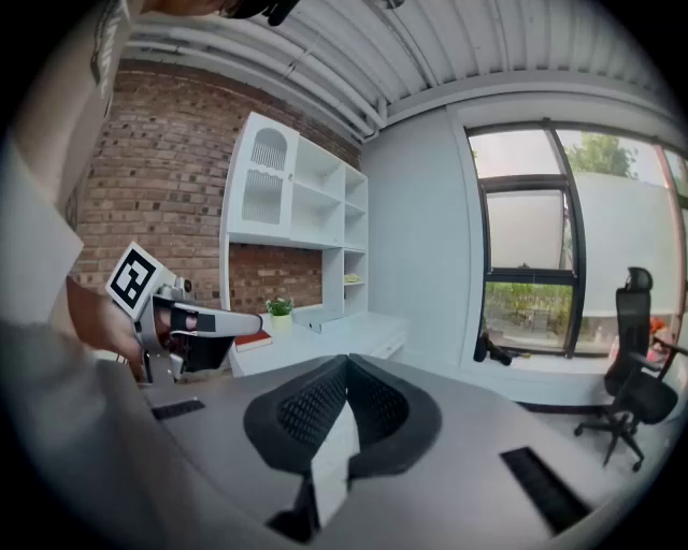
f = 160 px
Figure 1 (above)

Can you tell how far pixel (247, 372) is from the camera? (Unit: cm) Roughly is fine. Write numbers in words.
Forty-seven centimetres.
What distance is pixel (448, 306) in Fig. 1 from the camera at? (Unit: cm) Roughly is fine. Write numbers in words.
One hundred eighteen centimetres.
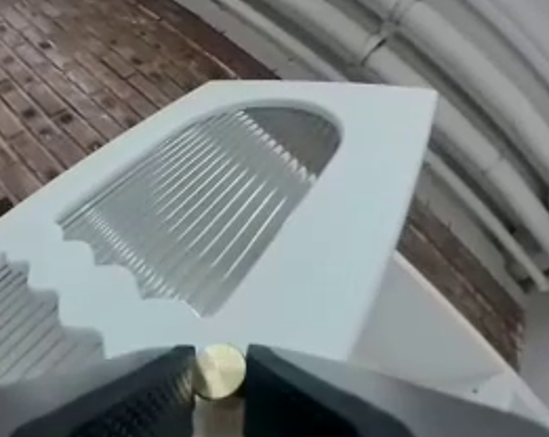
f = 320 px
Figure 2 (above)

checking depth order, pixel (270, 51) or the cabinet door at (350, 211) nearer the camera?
The cabinet door at (350, 211).
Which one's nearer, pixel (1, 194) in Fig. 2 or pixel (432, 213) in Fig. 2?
Pixel (1, 194) in Fig. 2.
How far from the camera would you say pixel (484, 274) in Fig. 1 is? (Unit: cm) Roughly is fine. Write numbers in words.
One hundred four centimetres.
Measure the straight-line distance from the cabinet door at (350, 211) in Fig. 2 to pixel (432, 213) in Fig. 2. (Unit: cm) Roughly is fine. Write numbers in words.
One hundred ten centimetres.
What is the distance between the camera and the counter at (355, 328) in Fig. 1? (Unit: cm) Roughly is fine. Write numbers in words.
Ninety-six centimetres.
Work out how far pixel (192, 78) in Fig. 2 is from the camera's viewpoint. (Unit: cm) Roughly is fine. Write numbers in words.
Eighty-eight centimetres.
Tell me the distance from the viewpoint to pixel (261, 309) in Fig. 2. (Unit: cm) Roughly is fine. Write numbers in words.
Fifteen centimetres.
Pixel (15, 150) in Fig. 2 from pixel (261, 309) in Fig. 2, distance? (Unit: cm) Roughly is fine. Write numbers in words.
Seventy centimetres.
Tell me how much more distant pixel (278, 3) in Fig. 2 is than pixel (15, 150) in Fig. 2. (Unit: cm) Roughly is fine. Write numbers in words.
Thirty-one centimetres.
